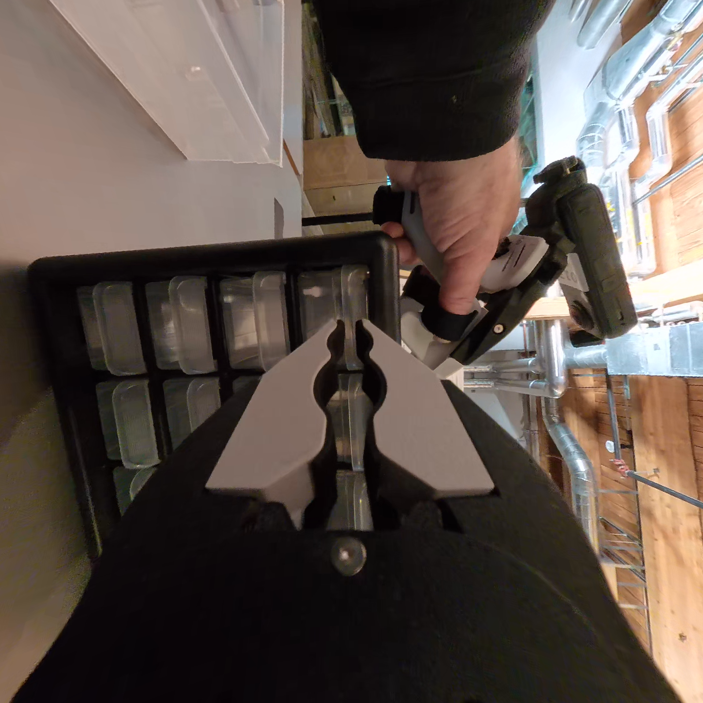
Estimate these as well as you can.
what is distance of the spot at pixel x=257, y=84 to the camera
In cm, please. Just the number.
33.0
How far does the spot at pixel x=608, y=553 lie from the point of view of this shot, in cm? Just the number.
319.7
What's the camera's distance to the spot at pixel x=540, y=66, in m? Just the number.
2.936
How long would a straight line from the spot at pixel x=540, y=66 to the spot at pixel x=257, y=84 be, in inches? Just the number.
163.4
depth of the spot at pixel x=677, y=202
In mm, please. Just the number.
2618
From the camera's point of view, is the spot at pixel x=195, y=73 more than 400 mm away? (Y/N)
N
